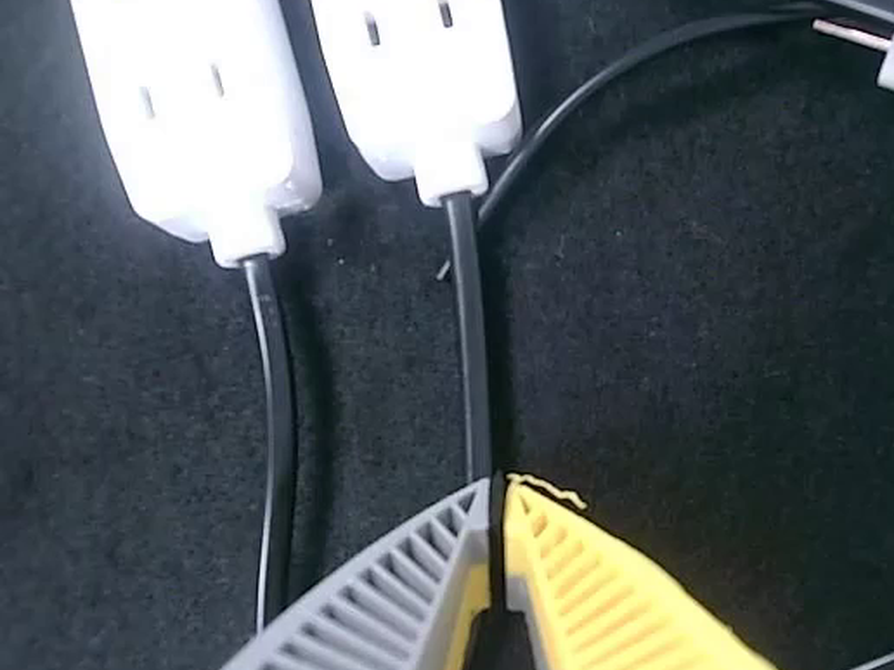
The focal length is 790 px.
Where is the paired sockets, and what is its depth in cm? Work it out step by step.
Position in the image: (425, 63)
Endpoints: (336, 98), (511, 63)
Span in the image = sqrt((511 - 336)**2 + (98 - 63)**2) = 178 px
Physical span ~ 2.8 cm
Depth = focal length * physical span / span in the image = 790 * 2.8 / 178 = 12.4 cm
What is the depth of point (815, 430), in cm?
13.5
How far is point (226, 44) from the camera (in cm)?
12.7
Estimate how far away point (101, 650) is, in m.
0.138
